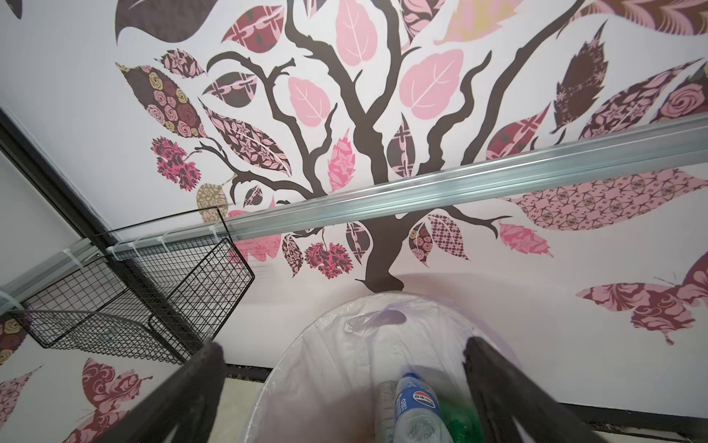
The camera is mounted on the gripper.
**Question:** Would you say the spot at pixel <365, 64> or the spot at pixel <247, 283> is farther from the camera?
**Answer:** Of the spot at pixel <365, 64> and the spot at pixel <247, 283>, the more remote from the camera is the spot at pixel <247, 283>.

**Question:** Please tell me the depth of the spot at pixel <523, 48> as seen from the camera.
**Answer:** As far as I can tell, the spot at pixel <523, 48> is 22.3 cm from the camera.

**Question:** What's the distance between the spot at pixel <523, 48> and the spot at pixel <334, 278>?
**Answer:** The actual distance between the spot at pixel <523, 48> and the spot at pixel <334, 278> is close to 38.5 cm.

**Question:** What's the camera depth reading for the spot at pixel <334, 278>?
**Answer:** The camera is separated from the spot at pixel <334, 278> by 45.2 cm.

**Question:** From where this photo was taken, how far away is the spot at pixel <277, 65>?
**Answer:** As far as I can tell, the spot at pixel <277, 65> is 28.2 cm from the camera.

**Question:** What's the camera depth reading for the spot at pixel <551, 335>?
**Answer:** Looking through the camera, the spot at pixel <551, 335> is about 38.5 cm away.

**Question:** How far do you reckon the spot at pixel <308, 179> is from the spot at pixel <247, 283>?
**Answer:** The distance of the spot at pixel <308, 179> from the spot at pixel <247, 283> is about 19.3 cm.

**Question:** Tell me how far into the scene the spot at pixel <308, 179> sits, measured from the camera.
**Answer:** The depth of the spot at pixel <308, 179> is 35.3 cm.

